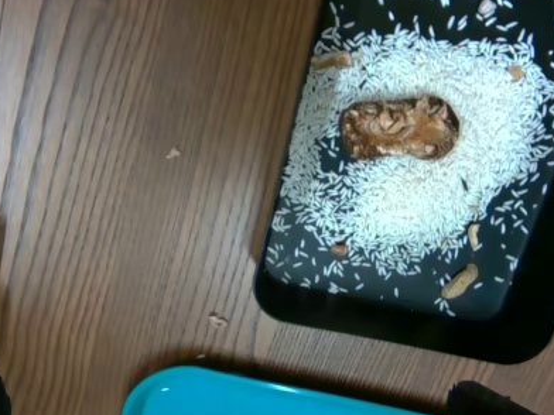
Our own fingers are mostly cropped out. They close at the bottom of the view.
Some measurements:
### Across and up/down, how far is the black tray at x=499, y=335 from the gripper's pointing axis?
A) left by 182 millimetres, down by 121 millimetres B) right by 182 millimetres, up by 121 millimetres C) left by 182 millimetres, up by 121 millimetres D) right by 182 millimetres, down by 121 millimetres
D

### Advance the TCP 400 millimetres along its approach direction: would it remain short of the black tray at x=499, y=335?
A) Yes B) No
B

